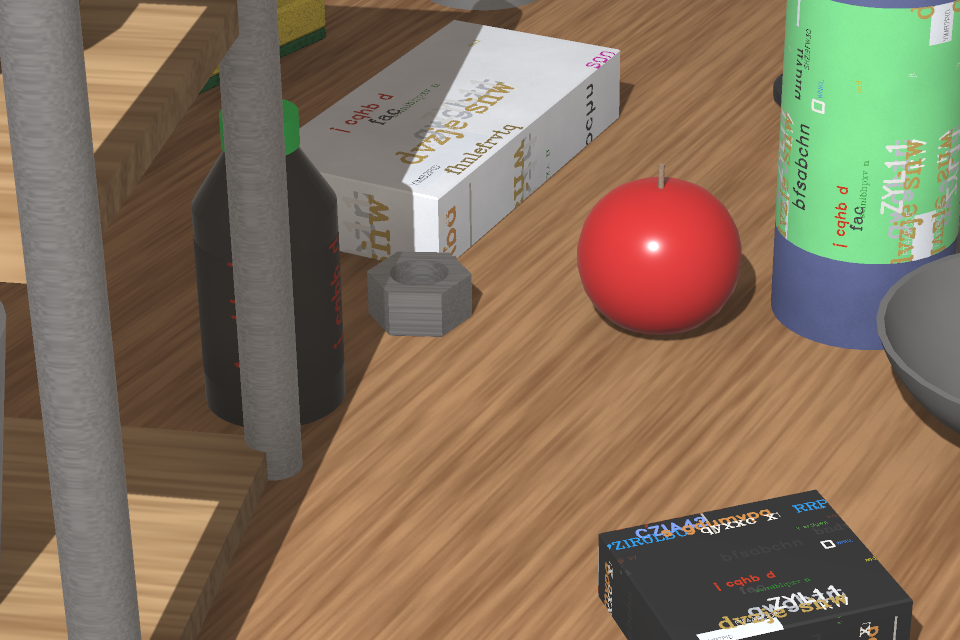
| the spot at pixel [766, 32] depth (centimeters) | 128.6 |
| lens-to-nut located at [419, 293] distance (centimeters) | 97.8 |
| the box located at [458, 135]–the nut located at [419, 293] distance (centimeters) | 12.4 |
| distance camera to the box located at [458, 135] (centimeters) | 107.7 |
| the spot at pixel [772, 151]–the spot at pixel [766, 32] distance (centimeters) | 15.7 |
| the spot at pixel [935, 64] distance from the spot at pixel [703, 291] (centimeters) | 13.0 |
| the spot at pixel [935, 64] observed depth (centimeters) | 91.6 |
